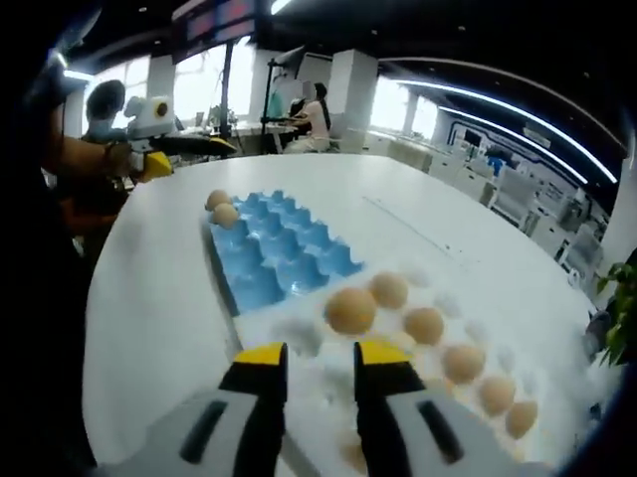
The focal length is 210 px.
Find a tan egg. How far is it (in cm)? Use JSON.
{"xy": [350, 310], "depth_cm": 15.5}
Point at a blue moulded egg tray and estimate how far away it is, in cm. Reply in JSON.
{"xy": [257, 275], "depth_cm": 20.0}
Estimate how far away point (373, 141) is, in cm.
299.3
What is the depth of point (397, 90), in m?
4.406
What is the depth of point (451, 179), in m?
2.065
